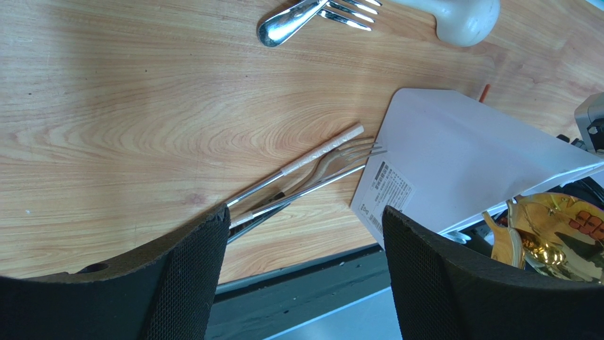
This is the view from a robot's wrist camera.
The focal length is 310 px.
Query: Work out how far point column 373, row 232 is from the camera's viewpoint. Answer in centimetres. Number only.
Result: 30.8
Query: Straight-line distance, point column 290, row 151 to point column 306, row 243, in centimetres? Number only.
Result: 13.4
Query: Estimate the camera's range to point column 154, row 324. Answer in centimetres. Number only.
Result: 7.7
